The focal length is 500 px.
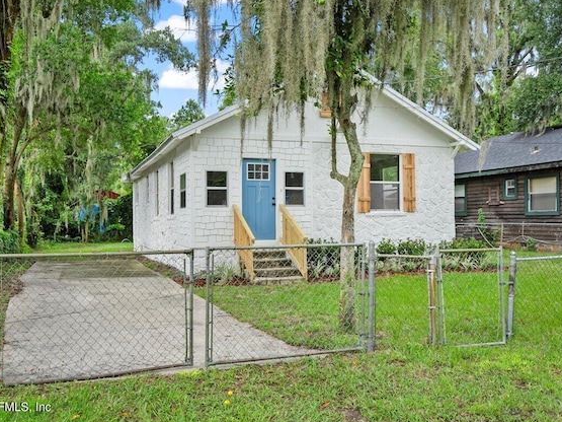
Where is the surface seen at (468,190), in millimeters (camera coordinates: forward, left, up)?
(19054, -6980, 774)

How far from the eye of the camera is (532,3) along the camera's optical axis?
67.4 feet

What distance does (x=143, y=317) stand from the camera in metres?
6.48

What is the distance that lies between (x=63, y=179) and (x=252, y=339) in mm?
21346

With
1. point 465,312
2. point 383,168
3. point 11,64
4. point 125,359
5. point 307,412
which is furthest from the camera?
point 383,168

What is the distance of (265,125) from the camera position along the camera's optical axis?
11093mm

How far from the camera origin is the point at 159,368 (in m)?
4.15

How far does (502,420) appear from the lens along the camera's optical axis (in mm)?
3338

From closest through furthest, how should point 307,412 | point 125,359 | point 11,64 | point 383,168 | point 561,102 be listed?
1. point 307,412
2. point 125,359
3. point 11,64
4. point 383,168
5. point 561,102

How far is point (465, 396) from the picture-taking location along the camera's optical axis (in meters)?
3.69

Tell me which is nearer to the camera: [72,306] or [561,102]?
[72,306]

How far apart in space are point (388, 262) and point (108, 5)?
987cm

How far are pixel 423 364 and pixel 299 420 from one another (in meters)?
1.54

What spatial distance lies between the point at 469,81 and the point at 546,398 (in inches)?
144

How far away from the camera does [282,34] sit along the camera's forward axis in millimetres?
5164

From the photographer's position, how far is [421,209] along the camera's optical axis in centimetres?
1254

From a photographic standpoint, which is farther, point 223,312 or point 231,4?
point 223,312

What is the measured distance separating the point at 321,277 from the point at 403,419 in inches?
262

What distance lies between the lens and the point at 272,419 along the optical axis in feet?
10.8

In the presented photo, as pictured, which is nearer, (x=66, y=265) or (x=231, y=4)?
(x=231, y=4)

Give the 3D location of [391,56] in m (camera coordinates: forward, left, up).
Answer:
(5.87, -1.27, 1.78)

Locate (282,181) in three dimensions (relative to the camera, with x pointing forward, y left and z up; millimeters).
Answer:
(11271, -20, 667)

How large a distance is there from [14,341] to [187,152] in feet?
21.2
